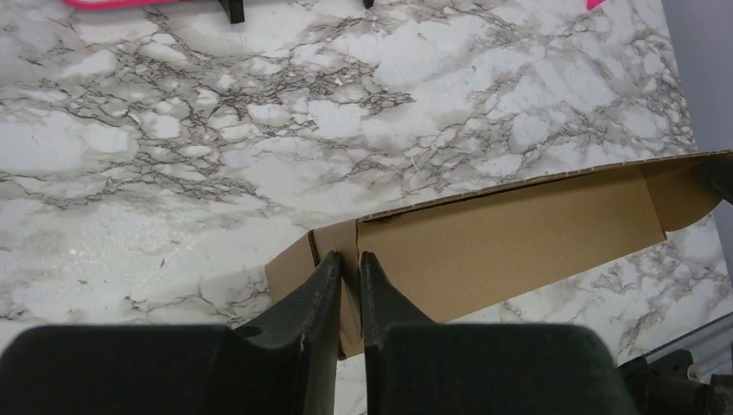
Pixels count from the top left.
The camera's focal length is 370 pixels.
Input: For this image, determine the depth of the spot at pixel (354, 35). Roughly is fine.
Output: approximately 41 cm
Input: Note to self: check how much farther the spot at pixel (289, 136) is from the camera than the spot at pixel (422, 319). Roughly is fine.
Output: approximately 28 cm
Input: Who's closer to the camera, the spot at pixel (305, 317) or the spot at pixel (89, 292)?
Output: the spot at pixel (305, 317)
Input: Any idea how far the spot at pixel (89, 292) is from the spot at pixel (354, 35)? Roughly is fine.
Output: approximately 35 cm
Input: Looking from the camera, how much further away is the spot at pixel (598, 39) than the spot at pixel (193, 41)? Roughly is fine.
Output: approximately 24 cm
Input: Tell me how far it is between the spot at pixel (422, 319) and the spot at pixel (598, 39). Roughly is fine.
Output: approximately 67 cm
